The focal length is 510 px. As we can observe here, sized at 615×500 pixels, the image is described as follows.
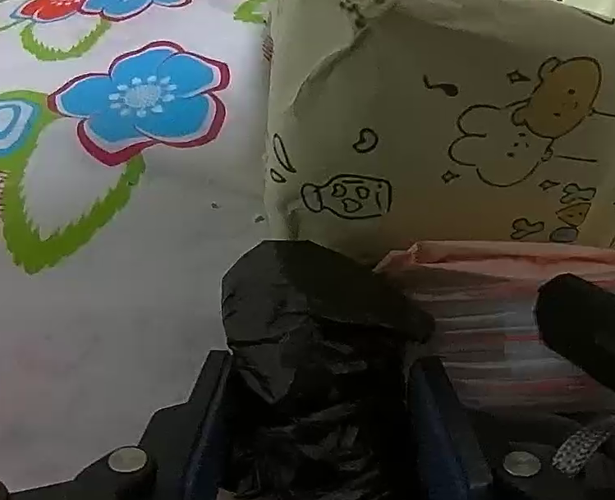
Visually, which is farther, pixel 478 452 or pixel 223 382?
pixel 223 382

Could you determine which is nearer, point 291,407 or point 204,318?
point 291,407

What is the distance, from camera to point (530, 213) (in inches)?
5.46

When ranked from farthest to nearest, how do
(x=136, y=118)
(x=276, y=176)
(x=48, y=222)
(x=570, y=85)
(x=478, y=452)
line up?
(x=136, y=118)
(x=48, y=222)
(x=276, y=176)
(x=570, y=85)
(x=478, y=452)

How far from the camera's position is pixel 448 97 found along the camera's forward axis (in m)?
0.104

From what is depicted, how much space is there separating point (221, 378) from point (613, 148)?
11.6 cm

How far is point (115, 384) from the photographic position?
5.15 inches

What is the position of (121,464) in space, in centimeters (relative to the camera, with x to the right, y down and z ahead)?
(-3.0, 3.5, 7.3)

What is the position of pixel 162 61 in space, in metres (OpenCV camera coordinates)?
(-0.073, -0.094, 0.233)

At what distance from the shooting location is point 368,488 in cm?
9.4

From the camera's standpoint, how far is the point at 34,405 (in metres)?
0.122

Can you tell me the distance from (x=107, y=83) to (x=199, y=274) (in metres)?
0.122

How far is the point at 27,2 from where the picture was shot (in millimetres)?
274

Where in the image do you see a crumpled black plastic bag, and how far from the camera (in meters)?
(323, 401), 0.101 meters

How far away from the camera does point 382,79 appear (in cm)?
9.9

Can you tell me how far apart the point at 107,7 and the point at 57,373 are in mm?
238

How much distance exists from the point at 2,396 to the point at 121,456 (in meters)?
0.074

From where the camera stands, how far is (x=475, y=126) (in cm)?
11.1
